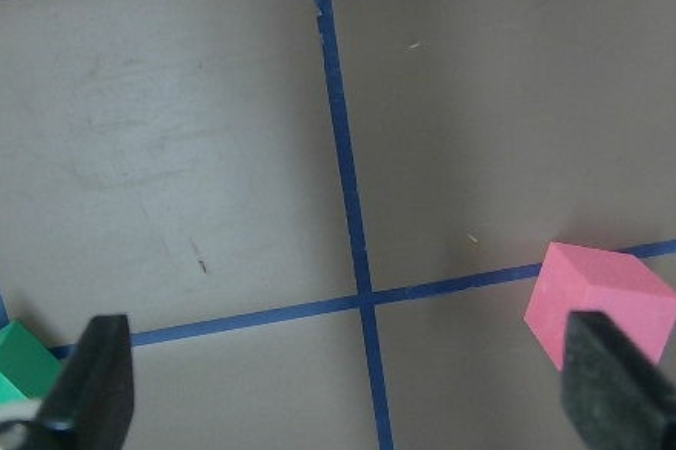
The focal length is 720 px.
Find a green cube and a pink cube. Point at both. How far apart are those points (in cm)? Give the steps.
Green cube: at (11, 367), depth: about 43.9 cm
Pink cube: at (581, 278), depth: about 43.0 cm
Offset across the image: about 34.9 cm
Depth offset = 43.9 - 43.0 = 0.9 cm
Straight-line distance = sqrt(offset across the image^2 + depth offset^2) = sqrt(34.9^2 + 0.9^2) = 34.9 cm
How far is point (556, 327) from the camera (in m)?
0.448
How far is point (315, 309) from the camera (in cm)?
48.3
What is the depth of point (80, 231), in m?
0.458
